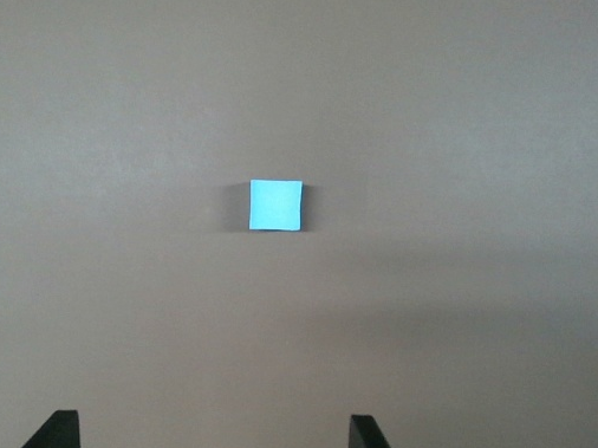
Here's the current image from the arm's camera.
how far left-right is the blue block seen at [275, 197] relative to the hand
48 millimetres to the right
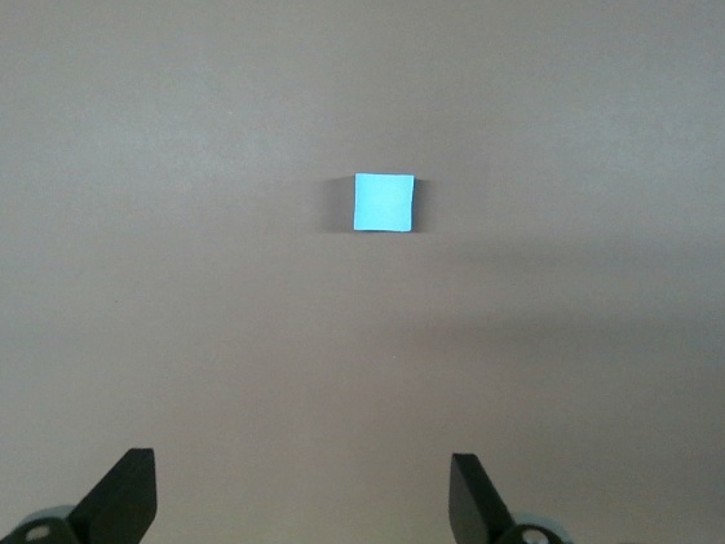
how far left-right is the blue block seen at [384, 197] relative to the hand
62 millimetres to the right
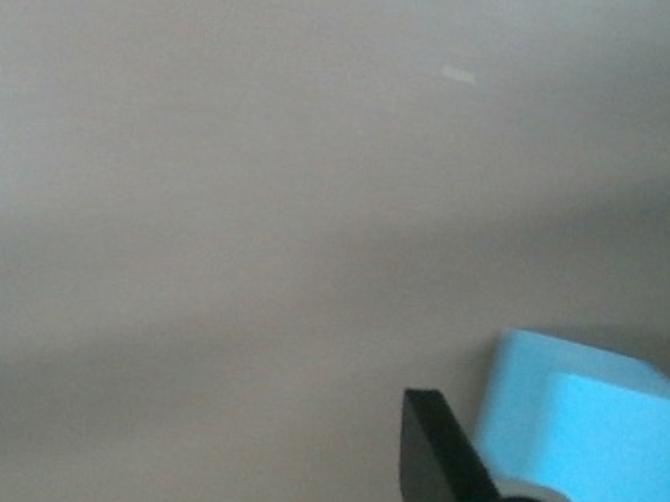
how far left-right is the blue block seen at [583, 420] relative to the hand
146 millimetres to the right
